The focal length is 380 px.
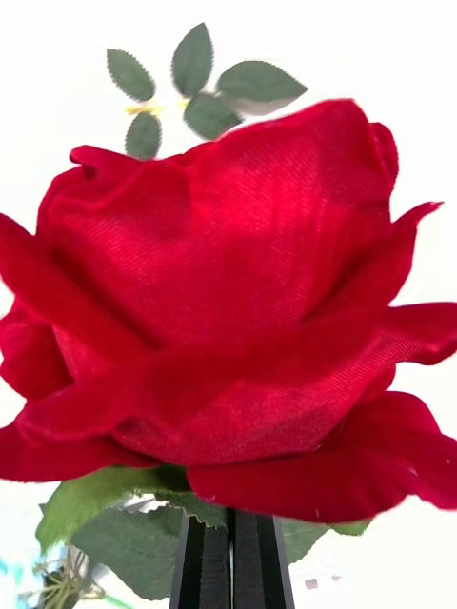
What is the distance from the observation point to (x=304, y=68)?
0.305 metres

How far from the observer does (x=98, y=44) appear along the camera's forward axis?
293mm

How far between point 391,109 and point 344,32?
74 mm

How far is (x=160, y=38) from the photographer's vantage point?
0.295 m

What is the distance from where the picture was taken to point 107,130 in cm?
30.0

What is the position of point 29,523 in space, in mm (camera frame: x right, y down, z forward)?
(-171, 192, 326)

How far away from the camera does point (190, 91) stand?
298mm

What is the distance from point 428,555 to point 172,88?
0.464 m

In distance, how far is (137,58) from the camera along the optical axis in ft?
0.963

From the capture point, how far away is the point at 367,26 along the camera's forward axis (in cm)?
30.5

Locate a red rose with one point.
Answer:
(225, 305)

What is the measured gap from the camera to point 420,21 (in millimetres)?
307

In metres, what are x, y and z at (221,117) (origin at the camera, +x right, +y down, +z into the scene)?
(-0.002, -0.152, 0.300)

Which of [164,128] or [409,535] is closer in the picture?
[164,128]

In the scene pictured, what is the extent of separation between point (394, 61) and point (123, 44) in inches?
8.78

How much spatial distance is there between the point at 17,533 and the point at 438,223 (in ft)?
1.482
